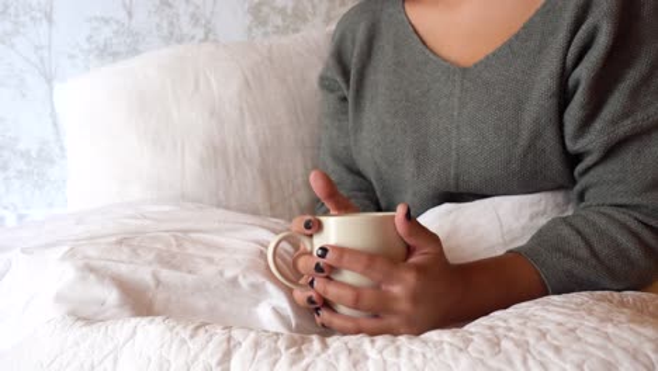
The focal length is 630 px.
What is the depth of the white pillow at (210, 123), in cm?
90.2
